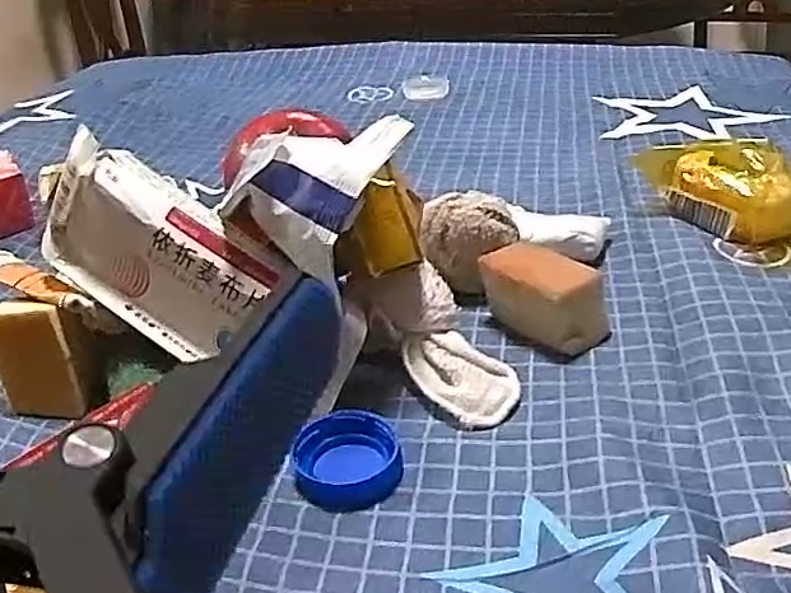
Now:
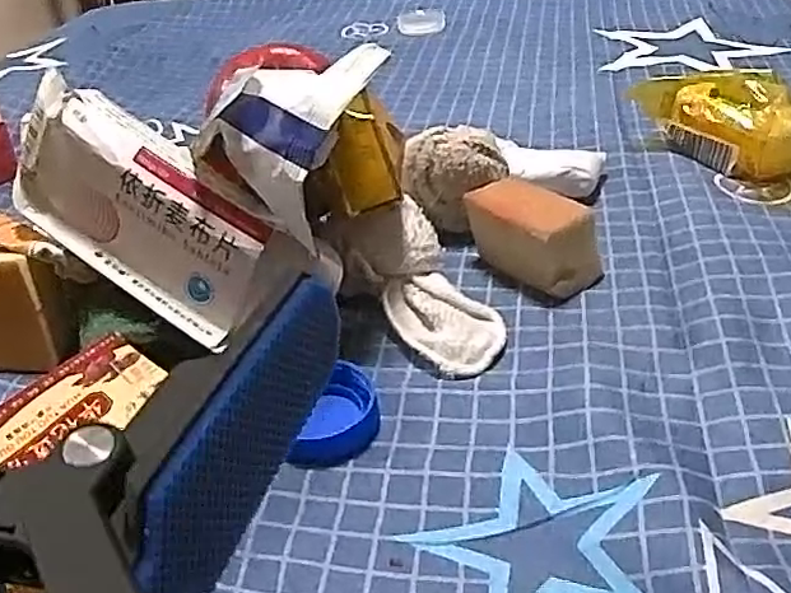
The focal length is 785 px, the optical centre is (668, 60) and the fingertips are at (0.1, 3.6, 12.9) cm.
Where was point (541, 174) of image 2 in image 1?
[550, 239]
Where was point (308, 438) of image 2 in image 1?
[334, 482]
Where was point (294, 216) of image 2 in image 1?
[323, 277]
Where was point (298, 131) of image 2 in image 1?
[328, 198]
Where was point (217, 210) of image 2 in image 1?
[246, 269]
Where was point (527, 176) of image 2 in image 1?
[537, 240]
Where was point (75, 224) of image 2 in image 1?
[106, 278]
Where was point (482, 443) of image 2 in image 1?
[501, 488]
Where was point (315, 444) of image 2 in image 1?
[341, 489]
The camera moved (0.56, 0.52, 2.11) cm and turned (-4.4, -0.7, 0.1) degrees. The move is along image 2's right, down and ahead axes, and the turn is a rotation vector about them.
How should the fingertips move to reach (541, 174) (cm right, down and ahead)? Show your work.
In image 1: (550, 239)
Lens distortion: too large to triangulate
Depth by eye ≈ 37.4 cm
Right of the camera ≈ -6.1 cm
Down from the camera ≈ 5.6 cm
From the fingertips = (right, down, depth) − fingertips = (-6.1, 5.6, 37.4) − (0.1, 3.6, 12.9) = (-6.2, 2.0, 24.5) cm
Would closing now pinch that exact spot? no
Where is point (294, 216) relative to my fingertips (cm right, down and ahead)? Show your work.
In image 1: (323, 277)
Lens distortion: large, but it mostly cancels out here
Without the rotation = (323, 277) rotated by (4.4, 0.7, -0.1) degrees = (341, 213)
Disparity in x = 341 − 294 = 47 px
Pixels from centre = 341 − 668 = -327 px
Depth = (focal length × move right − pixels from centre × move ahead) ÷ disparity = (785 × 0.56 − (-327) × 2.11) ÷ 47 = (439.6 − (-689.97)) ÷ 47 = 1129.57 ÷ 47 = 24.0 cm
Right of the camera ≈ -12.6 cm
Down from the camera ≈ 5.3 cm
From the fingertips = (right, down, depth) − fingertips = (-12.6, 5.3, 24.0) − (0.1, 3.6, 12.9) = (-12.7, 1.7, 11.1) cm
Would closing now pinch that exact spot? no
